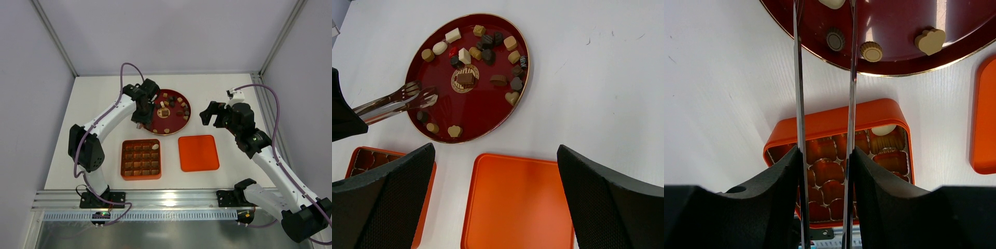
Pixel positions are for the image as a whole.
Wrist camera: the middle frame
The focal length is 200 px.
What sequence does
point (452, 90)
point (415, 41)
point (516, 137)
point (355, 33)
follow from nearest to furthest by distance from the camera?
point (516, 137) → point (452, 90) → point (415, 41) → point (355, 33)

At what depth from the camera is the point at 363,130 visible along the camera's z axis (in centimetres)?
32.3

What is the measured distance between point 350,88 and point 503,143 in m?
0.513

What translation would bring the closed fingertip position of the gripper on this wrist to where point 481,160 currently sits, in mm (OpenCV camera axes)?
(-30, 52, 240)

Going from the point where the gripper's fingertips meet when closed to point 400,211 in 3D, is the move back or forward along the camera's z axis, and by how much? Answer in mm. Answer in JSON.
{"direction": "back", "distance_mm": 51}

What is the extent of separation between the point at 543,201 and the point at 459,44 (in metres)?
0.389

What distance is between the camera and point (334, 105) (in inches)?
10.53

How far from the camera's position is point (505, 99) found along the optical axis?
1.312ft

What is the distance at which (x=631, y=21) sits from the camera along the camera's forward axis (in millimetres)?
359

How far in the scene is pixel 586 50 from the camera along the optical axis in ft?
1.230

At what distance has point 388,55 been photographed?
57.2cm

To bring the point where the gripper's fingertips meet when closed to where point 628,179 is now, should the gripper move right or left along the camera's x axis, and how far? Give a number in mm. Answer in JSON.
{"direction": "right", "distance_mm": 57}

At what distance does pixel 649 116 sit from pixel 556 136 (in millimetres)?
145

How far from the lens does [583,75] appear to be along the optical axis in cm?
36.5

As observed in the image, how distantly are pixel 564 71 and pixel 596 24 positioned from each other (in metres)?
0.108

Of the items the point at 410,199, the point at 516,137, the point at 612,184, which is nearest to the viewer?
the point at 612,184

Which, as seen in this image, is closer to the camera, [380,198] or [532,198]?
[380,198]

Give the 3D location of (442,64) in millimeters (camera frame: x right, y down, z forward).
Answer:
(-136, -143, 485)

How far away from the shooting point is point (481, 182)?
0.379 meters

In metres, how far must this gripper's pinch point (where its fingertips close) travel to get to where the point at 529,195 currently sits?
0.228

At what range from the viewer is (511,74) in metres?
0.411

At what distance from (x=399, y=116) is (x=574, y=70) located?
41.0 centimetres

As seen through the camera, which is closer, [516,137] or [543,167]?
[543,167]

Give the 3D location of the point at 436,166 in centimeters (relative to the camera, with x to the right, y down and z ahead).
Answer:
(-12.9, 8.9, 42.3)

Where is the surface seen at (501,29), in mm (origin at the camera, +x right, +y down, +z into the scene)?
(7, -208, 444)

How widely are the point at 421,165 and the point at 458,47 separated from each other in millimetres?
414

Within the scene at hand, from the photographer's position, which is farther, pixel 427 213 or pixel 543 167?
pixel 427 213
